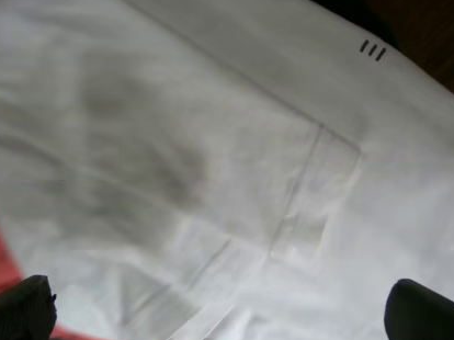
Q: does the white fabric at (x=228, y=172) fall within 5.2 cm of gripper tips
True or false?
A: False.
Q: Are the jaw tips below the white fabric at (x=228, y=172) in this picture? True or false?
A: True.
